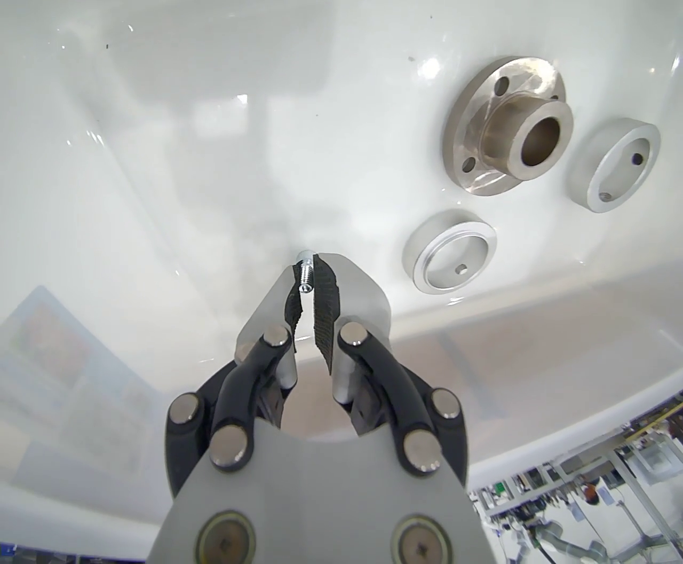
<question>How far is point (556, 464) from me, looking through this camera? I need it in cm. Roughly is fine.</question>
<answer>277</answer>
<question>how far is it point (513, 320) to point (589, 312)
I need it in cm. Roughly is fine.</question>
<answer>5</answer>
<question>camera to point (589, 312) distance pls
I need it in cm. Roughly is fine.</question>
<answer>17</answer>
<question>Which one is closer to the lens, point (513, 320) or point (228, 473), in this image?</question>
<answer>point (228, 473)</answer>
